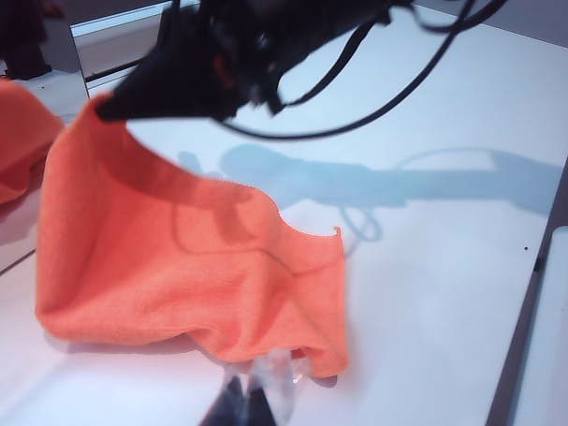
How far forward is the cloth at [157, 252], measured from the fingertips along where the gripper points? (Unit: mm) Leave out the unit. 198
how far sideways is the cloth at [157, 252] from the tool tip
(Unit: mm) Leave out the unit. Positive means right. -86
